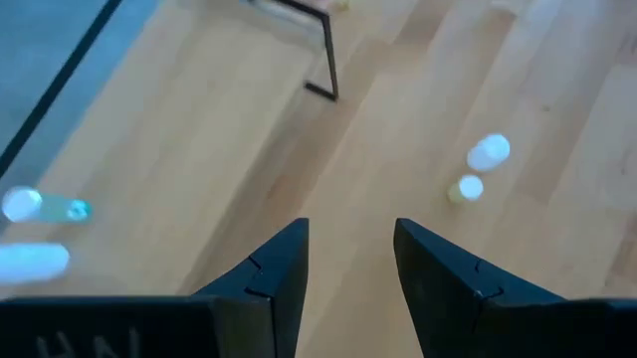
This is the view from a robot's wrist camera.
Query: If the white bottle @ (488, 155) slid sideways at a constant speed, which way, right or left, would get it out of the photo sooner?
Result: Right.
Query: If this photo were rotated a quarter turn anticlockwise, which part would the white bottle @ (488, 155) end up in, bottom or top?
Result: Top.
